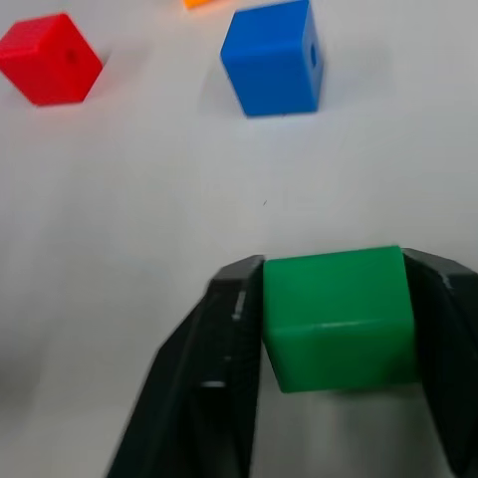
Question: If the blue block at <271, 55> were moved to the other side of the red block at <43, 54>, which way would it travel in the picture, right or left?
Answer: Left.

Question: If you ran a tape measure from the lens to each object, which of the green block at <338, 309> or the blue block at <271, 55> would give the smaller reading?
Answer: The green block.

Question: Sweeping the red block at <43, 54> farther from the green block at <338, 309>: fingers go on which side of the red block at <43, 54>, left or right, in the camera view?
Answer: Right.

